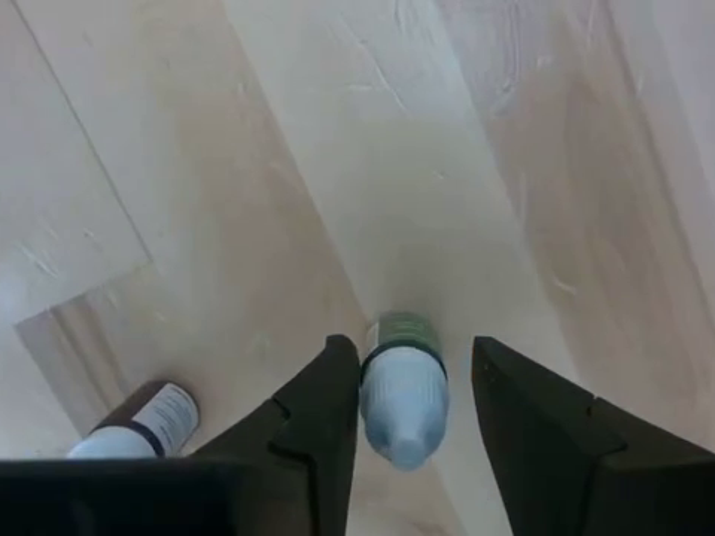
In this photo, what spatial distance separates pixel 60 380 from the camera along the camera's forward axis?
132mm

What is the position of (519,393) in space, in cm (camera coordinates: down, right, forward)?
(2.0, 2.6, 7.7)

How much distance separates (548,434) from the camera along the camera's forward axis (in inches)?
2.68

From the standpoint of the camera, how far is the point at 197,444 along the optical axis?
0.134 meters

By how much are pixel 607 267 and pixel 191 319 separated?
0.106 m

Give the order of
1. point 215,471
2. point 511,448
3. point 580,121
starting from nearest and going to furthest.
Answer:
point 215,471 < point 511,448 < point 580,121

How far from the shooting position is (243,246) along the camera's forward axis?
122 millimetres

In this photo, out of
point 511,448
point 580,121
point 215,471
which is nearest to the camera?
point 215,471

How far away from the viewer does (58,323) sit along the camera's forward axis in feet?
0.423

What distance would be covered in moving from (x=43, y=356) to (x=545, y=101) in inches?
5.67

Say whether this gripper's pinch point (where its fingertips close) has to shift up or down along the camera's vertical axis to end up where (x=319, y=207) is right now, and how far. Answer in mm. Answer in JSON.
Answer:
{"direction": "up", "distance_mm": 34}

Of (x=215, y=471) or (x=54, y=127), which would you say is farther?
(x=54, y=127)

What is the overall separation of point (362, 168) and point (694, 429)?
0.366ft

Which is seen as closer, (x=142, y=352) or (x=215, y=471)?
(x=215, y=471)

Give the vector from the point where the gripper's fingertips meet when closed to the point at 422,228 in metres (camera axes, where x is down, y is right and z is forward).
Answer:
(-0.029, 0.003, 0.010)

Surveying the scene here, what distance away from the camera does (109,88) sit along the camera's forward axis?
0.116 metres

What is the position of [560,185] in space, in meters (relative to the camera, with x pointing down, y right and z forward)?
(-0.020, 0.049, 0.115)

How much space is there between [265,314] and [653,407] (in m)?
0.105

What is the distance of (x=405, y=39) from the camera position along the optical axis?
11.0 cm

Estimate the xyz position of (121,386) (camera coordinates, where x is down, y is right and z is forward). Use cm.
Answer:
(3.2, -6.4, 13.2)

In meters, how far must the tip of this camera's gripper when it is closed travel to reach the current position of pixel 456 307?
0.020

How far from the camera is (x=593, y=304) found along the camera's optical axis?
12.0 cm

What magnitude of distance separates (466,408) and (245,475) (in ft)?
0.324

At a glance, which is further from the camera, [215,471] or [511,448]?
[511,448]

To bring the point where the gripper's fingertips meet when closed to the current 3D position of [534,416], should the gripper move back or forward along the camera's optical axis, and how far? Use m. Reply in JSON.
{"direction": "back", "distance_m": 0.037}

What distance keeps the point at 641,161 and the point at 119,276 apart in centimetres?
13.2

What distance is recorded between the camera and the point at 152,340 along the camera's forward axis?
0.421 feet
